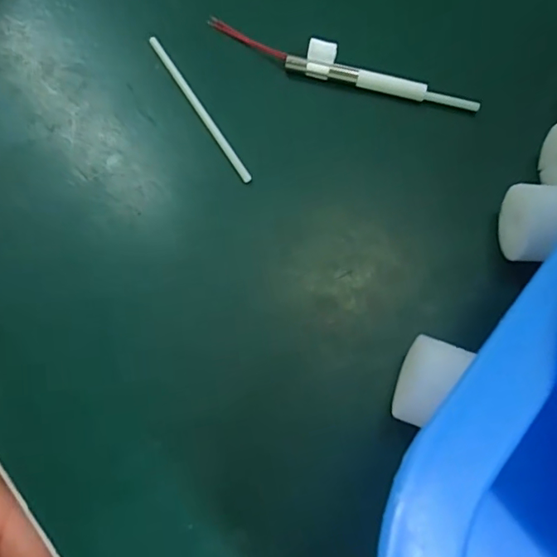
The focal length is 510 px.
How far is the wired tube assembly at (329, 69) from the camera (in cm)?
16.2
